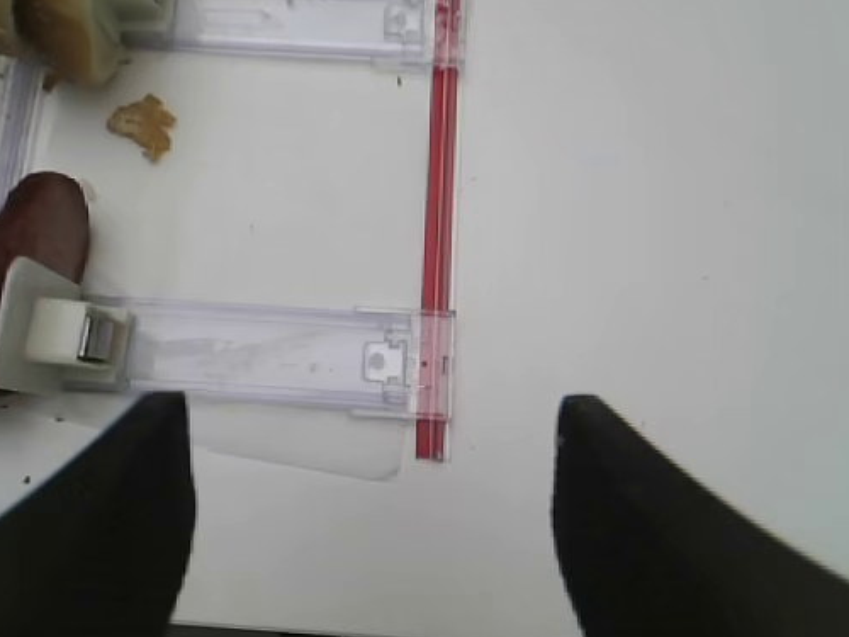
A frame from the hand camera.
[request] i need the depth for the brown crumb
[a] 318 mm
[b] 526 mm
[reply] a
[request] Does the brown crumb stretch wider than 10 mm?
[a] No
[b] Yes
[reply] b
